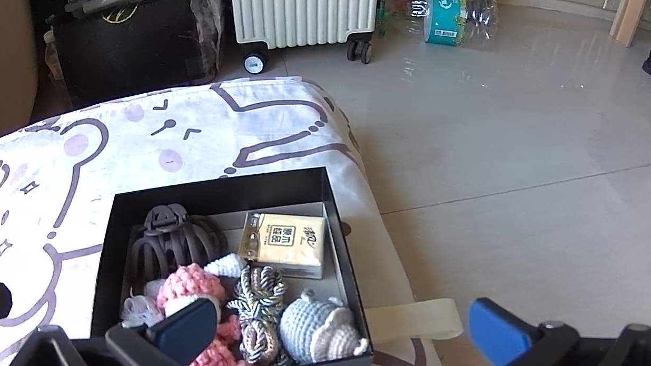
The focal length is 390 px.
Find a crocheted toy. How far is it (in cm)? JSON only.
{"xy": [316, 330], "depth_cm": 25.4}
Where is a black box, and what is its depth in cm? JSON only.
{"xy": [298, 192], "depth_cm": 36.0}
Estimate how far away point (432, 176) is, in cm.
69.2
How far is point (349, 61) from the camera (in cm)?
95.8
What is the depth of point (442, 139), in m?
0.76
